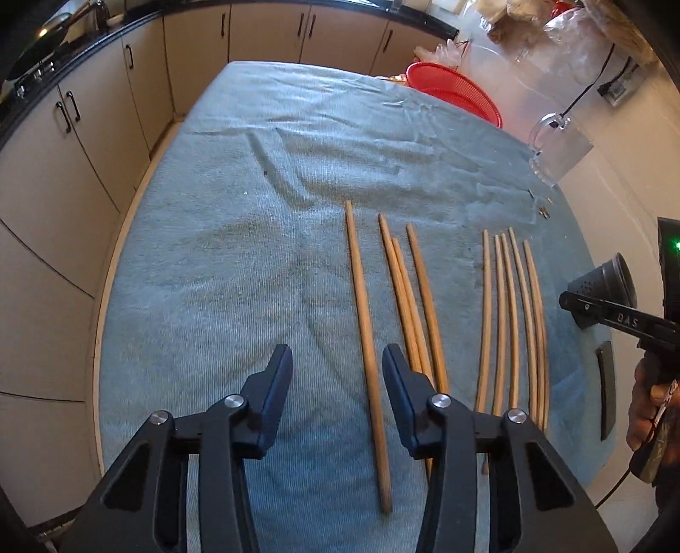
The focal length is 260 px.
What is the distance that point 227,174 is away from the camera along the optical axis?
0.650ft

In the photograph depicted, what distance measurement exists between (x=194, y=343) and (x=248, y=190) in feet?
0.416

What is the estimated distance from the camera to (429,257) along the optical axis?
0.705 ft

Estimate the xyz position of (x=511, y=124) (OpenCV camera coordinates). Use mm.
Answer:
(592, -541, 618)

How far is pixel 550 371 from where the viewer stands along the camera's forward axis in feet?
0.678

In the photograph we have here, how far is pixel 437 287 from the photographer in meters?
0.205

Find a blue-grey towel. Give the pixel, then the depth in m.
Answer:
(213, 277), 0.163 m

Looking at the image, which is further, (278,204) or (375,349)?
(278,204)

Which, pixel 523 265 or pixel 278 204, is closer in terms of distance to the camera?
pixel 278 204

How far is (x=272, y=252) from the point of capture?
181 millimetres

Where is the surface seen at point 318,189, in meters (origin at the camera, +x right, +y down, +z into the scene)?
(-0.017, -0.080, 0.214)

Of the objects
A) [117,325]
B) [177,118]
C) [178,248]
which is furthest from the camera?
[177,118]

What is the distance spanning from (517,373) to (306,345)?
0.626ft

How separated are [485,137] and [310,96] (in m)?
0.314

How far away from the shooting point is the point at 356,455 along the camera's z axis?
14.1cm

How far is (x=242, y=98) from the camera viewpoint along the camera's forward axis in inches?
9.73

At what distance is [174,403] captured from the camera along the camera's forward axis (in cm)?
12.5

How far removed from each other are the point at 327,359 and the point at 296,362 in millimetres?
20
